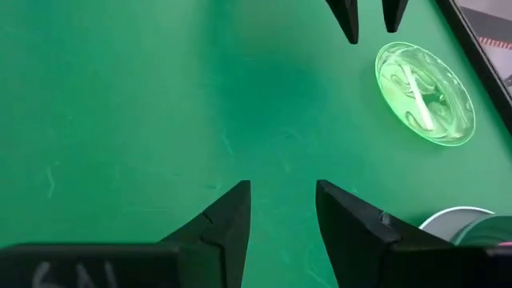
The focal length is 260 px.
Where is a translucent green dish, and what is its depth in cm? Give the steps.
Location: (422, 88)
Opposite edges: (380, 50), (469, 138)
Apparent size = √((469 - 380)² + (138 - 50)²) = 125 px
Physical size ≈ 15.4 cm
Depth = focal length · physical size / apparent size = 260 · 15.4 / 125 = 32.0 cm
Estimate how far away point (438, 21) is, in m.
0.436
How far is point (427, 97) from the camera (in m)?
0.340
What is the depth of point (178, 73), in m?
0.234
